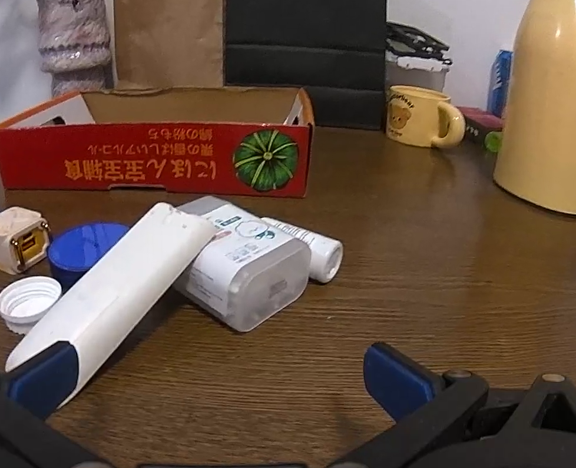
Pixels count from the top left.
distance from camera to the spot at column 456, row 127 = 577 mm
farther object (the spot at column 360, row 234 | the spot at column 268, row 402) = the spot at column 360, row 234
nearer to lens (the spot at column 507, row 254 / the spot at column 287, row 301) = the spot at column 287, row 301
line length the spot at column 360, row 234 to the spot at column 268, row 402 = 195 mm
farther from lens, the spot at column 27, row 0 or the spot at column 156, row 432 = the spot at column 27, row 0
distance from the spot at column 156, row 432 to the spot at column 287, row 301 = 114 mm
